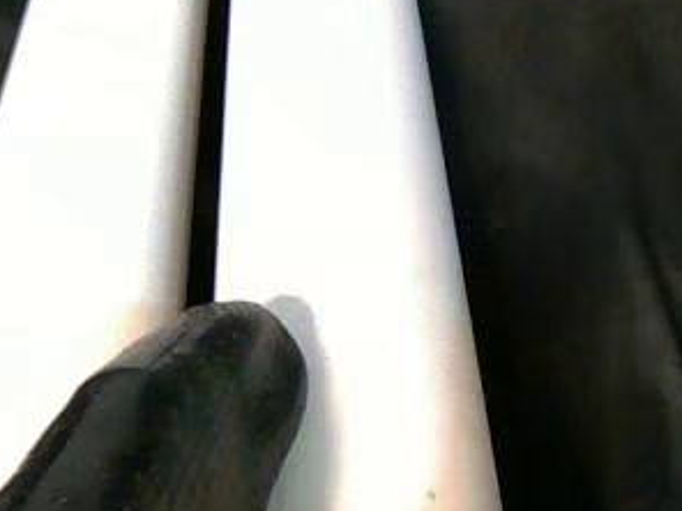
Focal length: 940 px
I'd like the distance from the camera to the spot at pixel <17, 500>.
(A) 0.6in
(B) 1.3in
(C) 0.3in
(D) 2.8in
(D) 2.8in
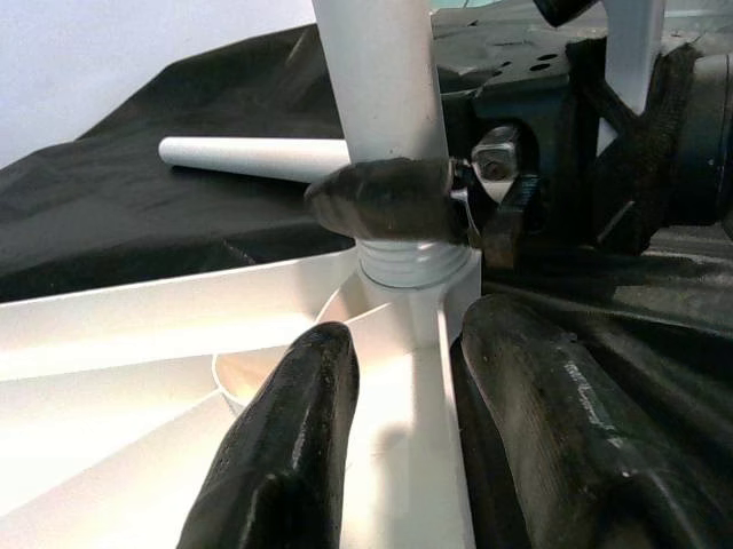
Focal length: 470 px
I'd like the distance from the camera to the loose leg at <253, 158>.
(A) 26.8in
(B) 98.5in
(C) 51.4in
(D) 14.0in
(D) 14.0in
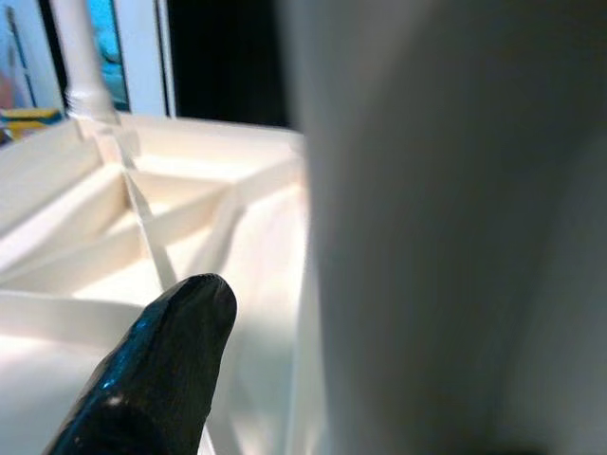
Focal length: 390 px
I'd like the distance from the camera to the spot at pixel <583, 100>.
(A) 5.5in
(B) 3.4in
(B) 3.4in
